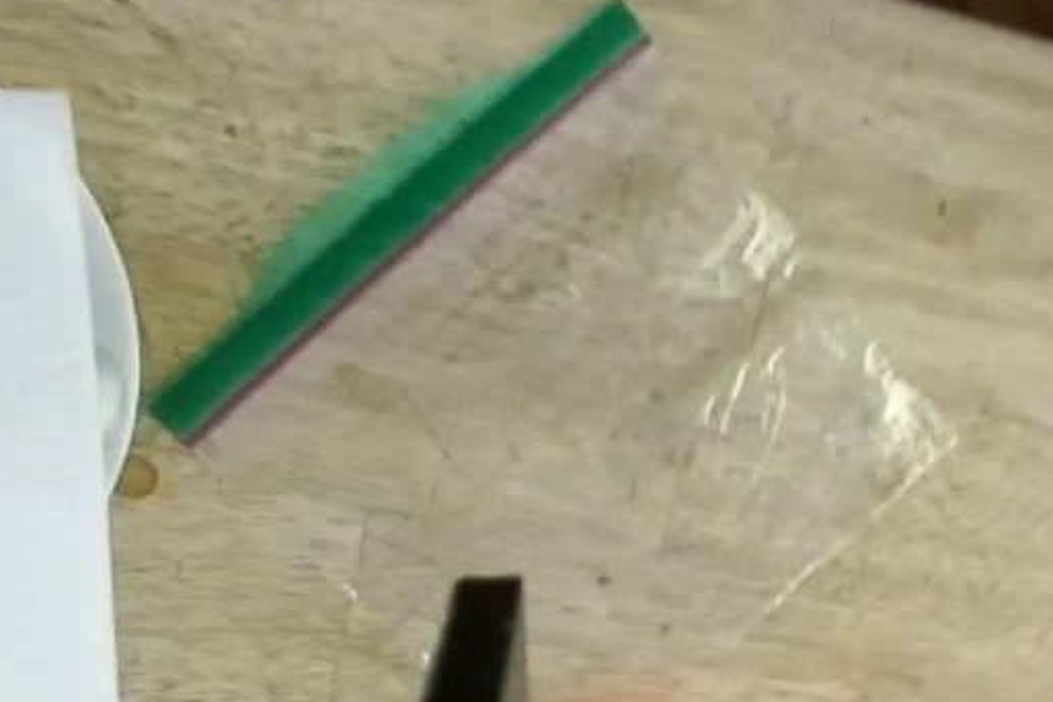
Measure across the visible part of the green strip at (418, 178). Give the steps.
Physical size: about 16.6 cm
Edge pixels: (151, 413), (619, 3)
Apparent size = sqrt((619 - 151)^2 + (413 - 3)^2) = 622 px
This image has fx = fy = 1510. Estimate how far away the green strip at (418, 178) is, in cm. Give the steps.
Distance from the camera = focal length * physical size / apparent size = 1510 * 16.6 / 622 = 40.3 cm
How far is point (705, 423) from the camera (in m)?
0.439
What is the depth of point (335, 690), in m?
0.430
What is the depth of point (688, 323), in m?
0.431
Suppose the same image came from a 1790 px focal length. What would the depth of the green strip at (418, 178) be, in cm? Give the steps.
Distance from the camera = focal length * physical size / apparent size = 1790 * 16.6 / 622 = 47.8 cm
